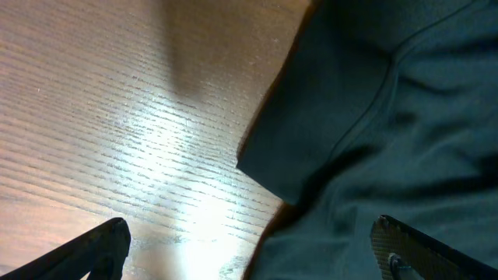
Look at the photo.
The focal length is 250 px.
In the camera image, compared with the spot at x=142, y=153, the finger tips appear lower.
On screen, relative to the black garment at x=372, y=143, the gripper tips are lower.
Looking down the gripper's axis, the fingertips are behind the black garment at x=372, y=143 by 10 centimeters.
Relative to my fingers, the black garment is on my right.
